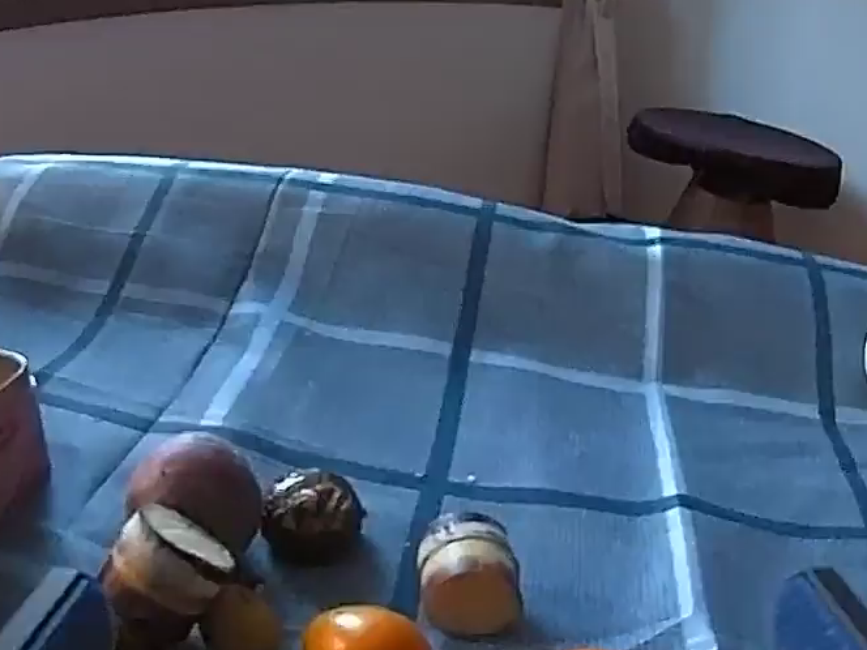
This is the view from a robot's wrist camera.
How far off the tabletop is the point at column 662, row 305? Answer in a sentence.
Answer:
Its height is 3.0 centimetres.
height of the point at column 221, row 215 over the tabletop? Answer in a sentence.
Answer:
It's 4.2 centimetres up.
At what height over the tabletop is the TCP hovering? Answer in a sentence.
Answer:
The tips are 11.5 centimetres up.
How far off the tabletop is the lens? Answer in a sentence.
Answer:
The camera is at 20.7 centimetres.
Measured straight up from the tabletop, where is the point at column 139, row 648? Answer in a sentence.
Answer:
It's 2.3 centimetres up.
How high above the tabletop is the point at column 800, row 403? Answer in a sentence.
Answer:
Its height is 0.0 centimetres.
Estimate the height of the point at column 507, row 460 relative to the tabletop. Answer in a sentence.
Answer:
Its height is 0.0 centimetres.
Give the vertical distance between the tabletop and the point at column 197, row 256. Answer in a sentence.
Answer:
It's 2.6 centimetres up.
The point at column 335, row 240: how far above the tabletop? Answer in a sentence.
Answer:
Its height is 3.8 centimetres.
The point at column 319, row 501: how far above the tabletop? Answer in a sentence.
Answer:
It's 2.2 centimetres up.
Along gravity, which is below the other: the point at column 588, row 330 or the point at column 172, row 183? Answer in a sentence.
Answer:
It's the point at column 588, row 330.
